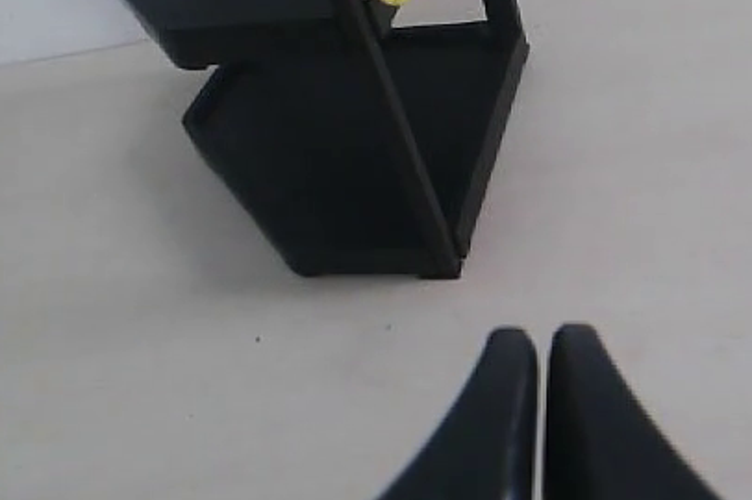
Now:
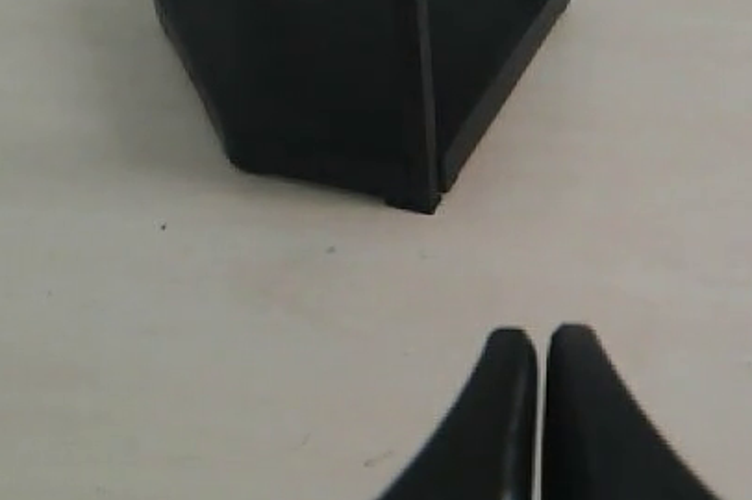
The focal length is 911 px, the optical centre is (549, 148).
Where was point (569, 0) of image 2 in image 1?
[529, 48]
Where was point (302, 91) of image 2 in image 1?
[331, 196]
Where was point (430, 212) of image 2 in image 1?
[456, 276]
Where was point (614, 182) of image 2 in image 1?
[594, 214]
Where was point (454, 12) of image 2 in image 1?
[436, 88]
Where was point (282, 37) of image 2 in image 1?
[303, 149]
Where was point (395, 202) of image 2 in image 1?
[427, 275]
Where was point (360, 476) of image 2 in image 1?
out of view
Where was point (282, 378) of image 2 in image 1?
[377, 441]
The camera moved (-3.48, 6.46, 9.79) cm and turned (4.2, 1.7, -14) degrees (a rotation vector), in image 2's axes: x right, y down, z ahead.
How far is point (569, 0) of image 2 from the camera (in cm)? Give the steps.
Match in image 1: (529, 48)
Lens distortion: small
Corrected for the turn = (529, 48) rotated by (-4.2, -1.7, 14) degrees = (519, 109)
Disparity in y = 109 − 0 = 109 px
Pixels from centre = 109 − 148 = -39 px
Depth = (focal length × move down − pixels from centre × move ahead) / disparity = (911 × 6.46 − (-39) × 9.79) / 109 = (5885.06 − (-381.81)) / 109 = 6266.87 / 109 = 57.5 cm
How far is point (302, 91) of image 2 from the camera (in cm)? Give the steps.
Match in image 1: (331, 196)
Lens distortion: small
Corrected for the turn = (331, 196) rotated by (-4.2, -1.7, 14) degrees = (288, 205)
Disparity in y = 205 − 91 = 114 px
Pixels from centre = 205 − 148 = 57 px
Depth = (focal length × move down − pixels from centre × move ahead) / disparity = (911 × 6.46 − 57 × 9.79) / 114 = (5885.06 − 558.03) / 114 = 5327.03 / 114 = 46.7 cm
